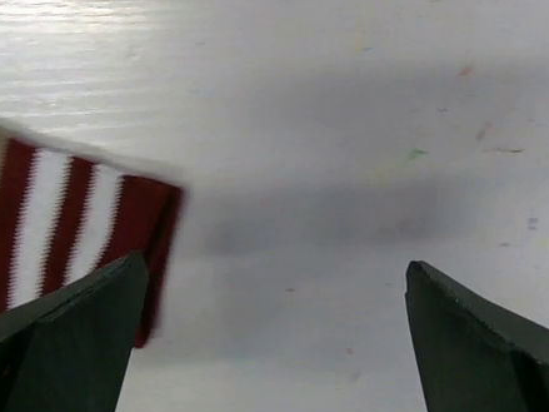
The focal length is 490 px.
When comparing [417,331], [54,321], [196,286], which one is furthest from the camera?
[196,286]

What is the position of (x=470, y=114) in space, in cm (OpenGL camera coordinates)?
(8.2, 3.8, -20.1)

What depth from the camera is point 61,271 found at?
0.647ft

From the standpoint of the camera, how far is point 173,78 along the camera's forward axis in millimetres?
183

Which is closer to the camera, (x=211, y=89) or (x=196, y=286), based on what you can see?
(x=211, y=89)

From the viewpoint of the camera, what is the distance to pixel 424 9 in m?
0.19

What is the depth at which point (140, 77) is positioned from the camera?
182 millimetres

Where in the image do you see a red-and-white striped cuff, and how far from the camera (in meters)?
(76,227), 0.193 meters

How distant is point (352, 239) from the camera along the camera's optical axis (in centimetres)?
21.0

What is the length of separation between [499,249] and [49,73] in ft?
0.66

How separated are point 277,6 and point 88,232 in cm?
11.3

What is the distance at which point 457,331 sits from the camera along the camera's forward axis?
0.335 feet

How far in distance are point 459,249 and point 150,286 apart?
5.36 inches

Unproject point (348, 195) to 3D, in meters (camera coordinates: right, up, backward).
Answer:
(0.031, 0.004, -0.204)

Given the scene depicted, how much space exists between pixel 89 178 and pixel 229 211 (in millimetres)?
55

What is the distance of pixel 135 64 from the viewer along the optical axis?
18.0cm

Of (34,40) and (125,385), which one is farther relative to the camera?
(125,385)

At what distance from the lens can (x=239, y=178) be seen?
0.20m
